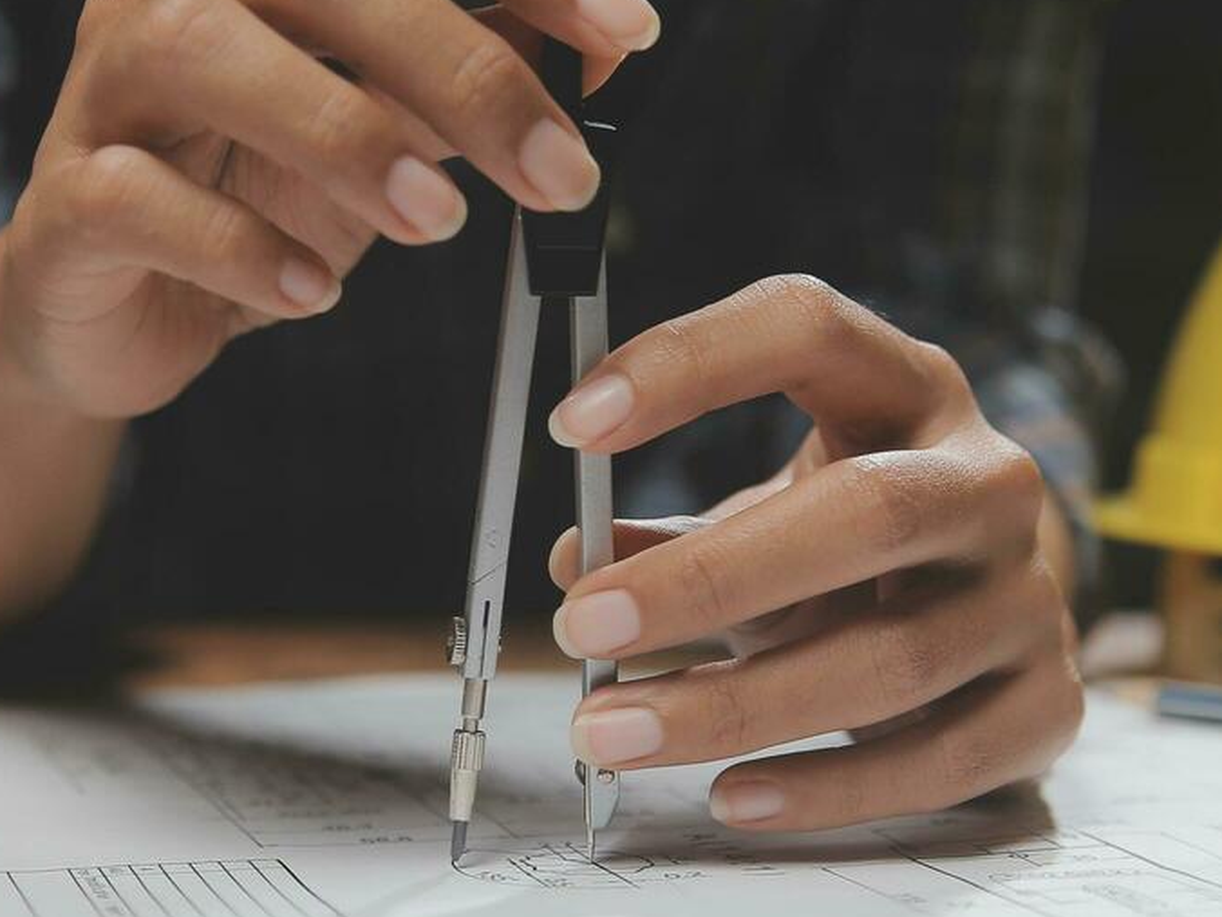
The longest visible dimension of the metal drafting compass is 140 mm.
The physical width of the metal drafting compass comes out to 20 mm.
